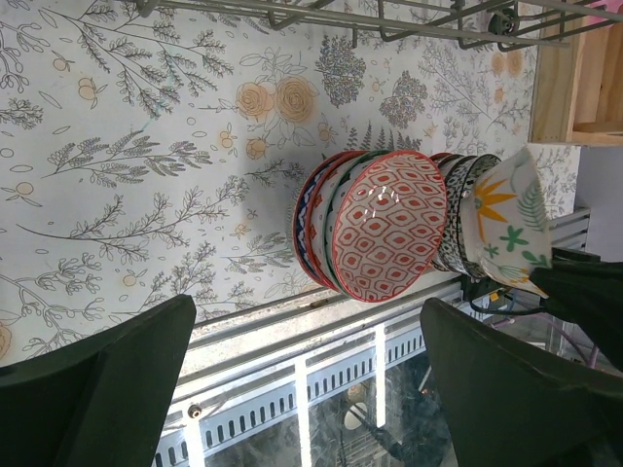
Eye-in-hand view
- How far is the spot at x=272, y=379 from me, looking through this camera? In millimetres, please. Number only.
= 374
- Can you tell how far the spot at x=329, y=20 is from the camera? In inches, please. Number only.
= 13.1
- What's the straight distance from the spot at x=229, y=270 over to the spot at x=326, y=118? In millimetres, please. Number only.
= 168
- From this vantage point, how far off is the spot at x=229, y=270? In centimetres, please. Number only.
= 32.8
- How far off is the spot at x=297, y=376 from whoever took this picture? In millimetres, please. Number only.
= 392
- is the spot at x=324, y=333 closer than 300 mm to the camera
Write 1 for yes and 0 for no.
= 0
